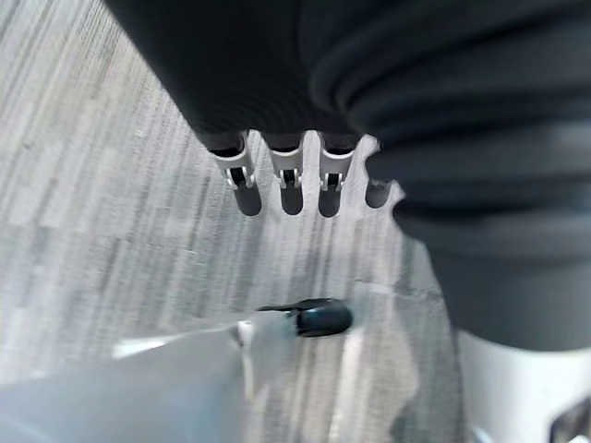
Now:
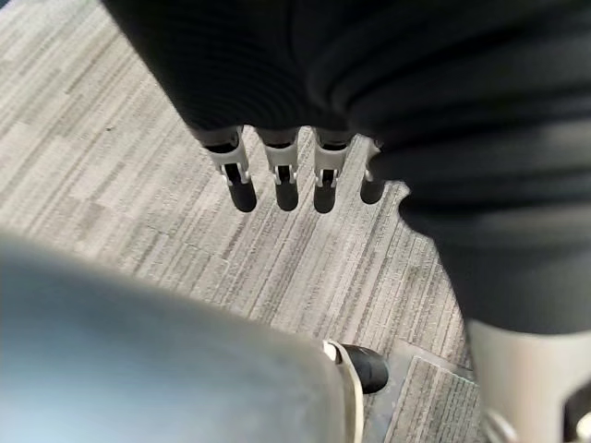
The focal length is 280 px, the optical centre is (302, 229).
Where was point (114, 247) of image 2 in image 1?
[75, 263]
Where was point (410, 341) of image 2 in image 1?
[365, 280]
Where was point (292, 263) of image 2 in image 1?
[255, 240]
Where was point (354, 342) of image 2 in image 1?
[320, 293]
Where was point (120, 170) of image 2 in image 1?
[54, 186]
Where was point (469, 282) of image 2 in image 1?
on the gripper
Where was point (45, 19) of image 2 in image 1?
out of view
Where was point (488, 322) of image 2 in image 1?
on the gripper
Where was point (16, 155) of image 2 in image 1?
out of view
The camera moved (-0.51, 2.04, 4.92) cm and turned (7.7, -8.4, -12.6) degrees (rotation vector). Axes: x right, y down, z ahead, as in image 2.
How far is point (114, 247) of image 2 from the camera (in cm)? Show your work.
In image 1: (75, 263)
Lens distortion: small
Corrected for the turn = (75, 263) rotated by (-7.7, 8.4, 12.6) degrees = (128, 254)
Parallax in x = 128 - 114 = 14 px
Pixels from centre = 128 - 302 = -174 px
Depth = (focal length * move right - pixels from centre * move ahead) / parallax = (280 * (-0.51) - (-174) * 4.92) / 14 = (-142.8 - (-856.08)) / 14 = 713.28 / 14 = 50.9 cm
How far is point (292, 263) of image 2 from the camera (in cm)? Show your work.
In image 1: (255, 240)
Lens distortion: small
Corrected for the turn = (255, 240) rotated by (-7.7, 8.4, 12.6) degrees = (291, 271)
Parallax in y = 271 - 263 = 8 px, too small to triangulate
Depth ≈ 49.6 cm
